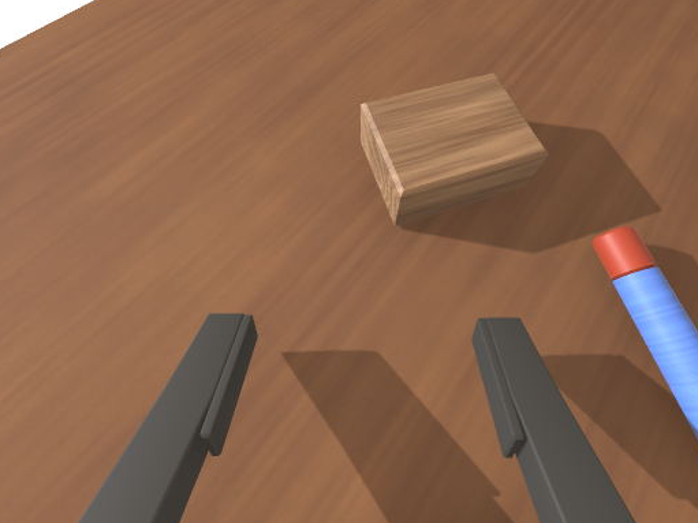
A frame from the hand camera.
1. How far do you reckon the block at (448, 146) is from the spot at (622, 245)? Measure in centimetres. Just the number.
6.3
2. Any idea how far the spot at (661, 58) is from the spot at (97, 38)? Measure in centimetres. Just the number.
26.6
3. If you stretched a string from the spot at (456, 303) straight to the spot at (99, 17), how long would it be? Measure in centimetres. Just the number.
21.0
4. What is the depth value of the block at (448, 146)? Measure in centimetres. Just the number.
10.8
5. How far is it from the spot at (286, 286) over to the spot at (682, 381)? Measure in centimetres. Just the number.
11.8
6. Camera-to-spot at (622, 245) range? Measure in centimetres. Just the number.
10.6
